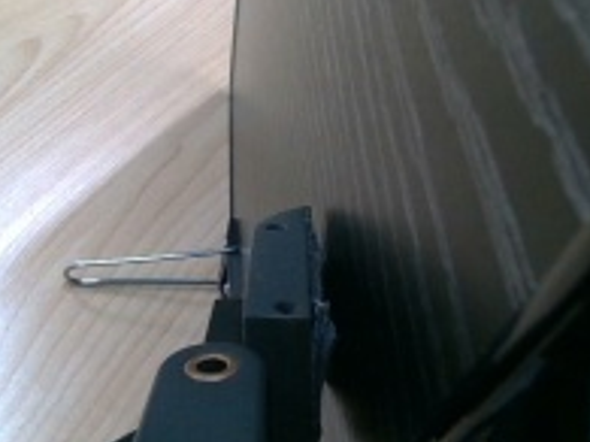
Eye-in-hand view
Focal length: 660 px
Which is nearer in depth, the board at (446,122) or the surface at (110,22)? board at (446,122)
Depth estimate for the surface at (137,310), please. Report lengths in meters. 0.284
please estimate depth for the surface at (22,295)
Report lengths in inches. 10.4
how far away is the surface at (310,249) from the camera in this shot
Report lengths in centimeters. 10.2
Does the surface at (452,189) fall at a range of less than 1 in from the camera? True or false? false
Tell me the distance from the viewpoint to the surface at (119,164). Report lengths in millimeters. 327
